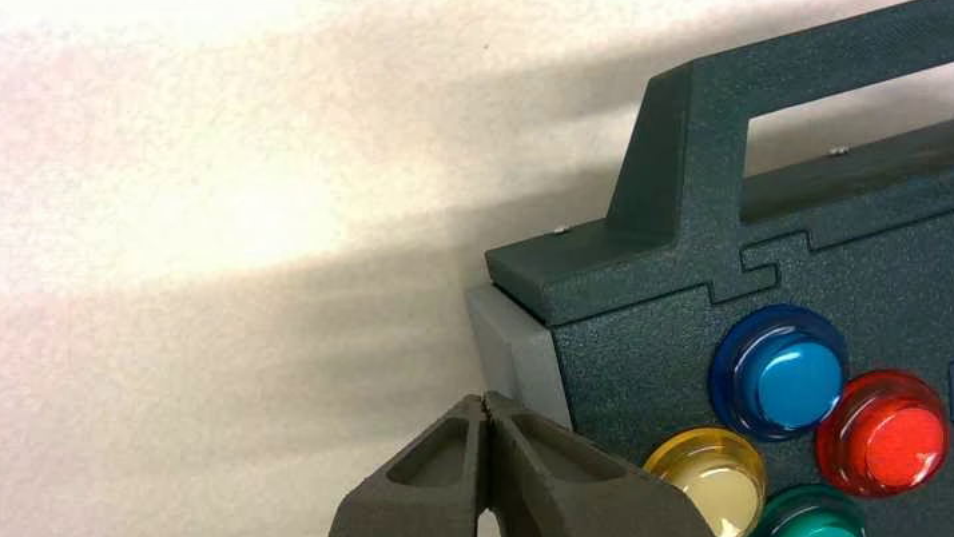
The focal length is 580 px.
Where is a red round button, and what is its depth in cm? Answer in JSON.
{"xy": [886, 430], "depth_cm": 12.8}
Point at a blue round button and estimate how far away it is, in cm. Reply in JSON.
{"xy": [775, 380], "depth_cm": 12.4}
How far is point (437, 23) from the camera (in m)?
0.180
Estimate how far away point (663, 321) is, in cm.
12.8
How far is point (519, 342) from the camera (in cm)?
12.8
